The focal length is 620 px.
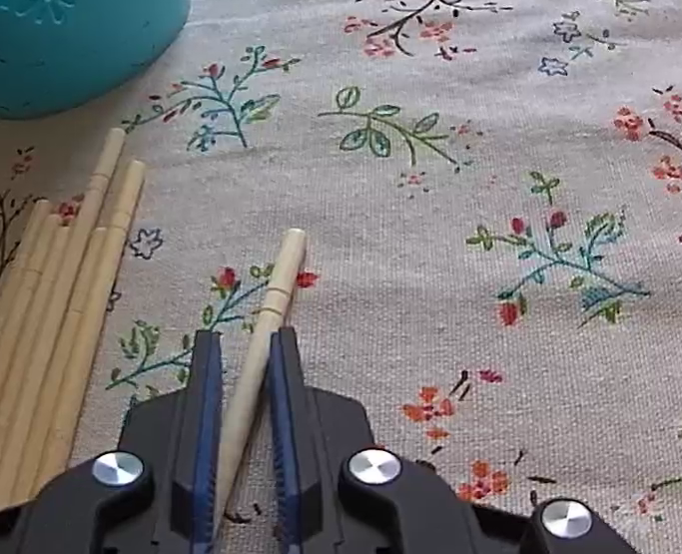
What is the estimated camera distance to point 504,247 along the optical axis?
14.1 cm

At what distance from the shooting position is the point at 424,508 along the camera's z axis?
0.076m

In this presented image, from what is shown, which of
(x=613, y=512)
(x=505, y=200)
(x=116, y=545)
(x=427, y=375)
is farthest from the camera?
(x=505, y=200)

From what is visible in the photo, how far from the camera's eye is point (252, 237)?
0.152 metres

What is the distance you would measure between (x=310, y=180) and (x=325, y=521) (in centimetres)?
10.0

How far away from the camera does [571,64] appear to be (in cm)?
16.9

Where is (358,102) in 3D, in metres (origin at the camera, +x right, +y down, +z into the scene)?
(0.006, -0.050, 0.171)

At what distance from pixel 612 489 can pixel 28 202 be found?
17.3 cm

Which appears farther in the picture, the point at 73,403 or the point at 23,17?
the point at 23,17

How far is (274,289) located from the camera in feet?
0.460

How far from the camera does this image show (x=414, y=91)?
0.561 feet

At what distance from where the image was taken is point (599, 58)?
16.8cm

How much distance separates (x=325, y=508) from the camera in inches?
3.12

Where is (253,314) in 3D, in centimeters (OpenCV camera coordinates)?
(-2.0, 0.9, 14.0)

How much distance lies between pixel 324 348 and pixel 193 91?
0.329ft

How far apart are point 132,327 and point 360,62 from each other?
0.345 ft

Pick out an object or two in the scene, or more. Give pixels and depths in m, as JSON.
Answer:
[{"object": "floral tablecloth", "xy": [598, 132], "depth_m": 0.154}, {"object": "single chopstick", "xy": [274, 308], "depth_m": 0.137}]

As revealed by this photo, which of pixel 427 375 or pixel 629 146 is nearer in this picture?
pixel 427 375
